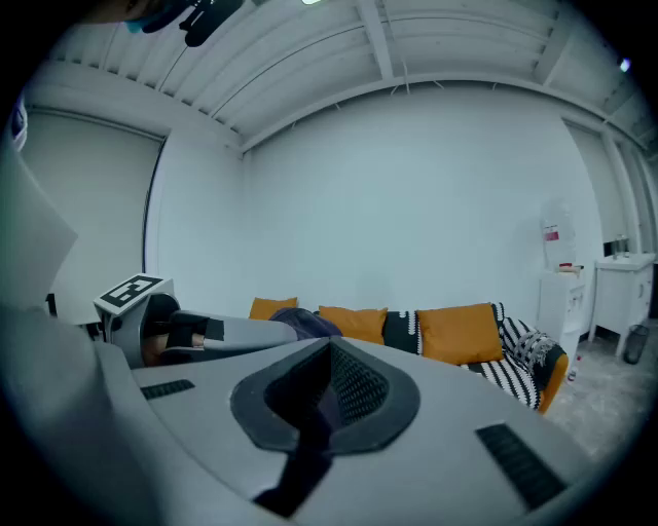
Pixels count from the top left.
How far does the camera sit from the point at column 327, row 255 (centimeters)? 138.2 cm
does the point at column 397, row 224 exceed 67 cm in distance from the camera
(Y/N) Y
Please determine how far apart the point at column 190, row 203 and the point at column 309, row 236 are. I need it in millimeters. 1306 mm
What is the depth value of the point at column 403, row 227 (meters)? 1.129 m
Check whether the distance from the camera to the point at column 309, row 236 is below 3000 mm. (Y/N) Y
